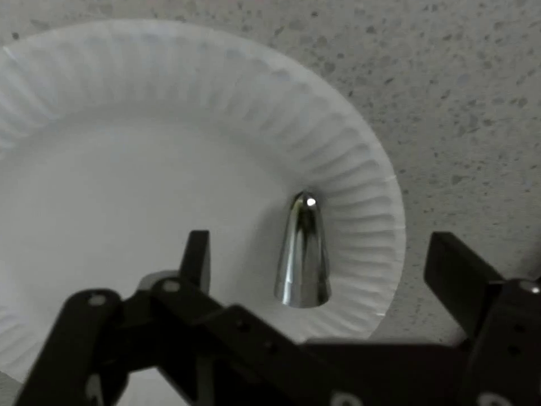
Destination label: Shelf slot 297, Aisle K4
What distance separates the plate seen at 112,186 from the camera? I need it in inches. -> It's 6.9 inches away.
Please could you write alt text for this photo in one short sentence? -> A shiny, tapered metal piece rests on a white paper plate, with a dark gripper in the foreground.
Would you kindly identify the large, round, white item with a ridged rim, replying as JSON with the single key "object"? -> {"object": "paper plate"}
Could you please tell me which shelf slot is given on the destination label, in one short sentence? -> The label gives shelf slot 297.
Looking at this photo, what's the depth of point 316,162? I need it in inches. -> 6.9 inches.
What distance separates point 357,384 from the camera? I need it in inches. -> Roughly 2.9 inches from the viewpoint.
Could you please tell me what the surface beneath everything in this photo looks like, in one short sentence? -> It is a grey, speckled surface that looks like a countertop.
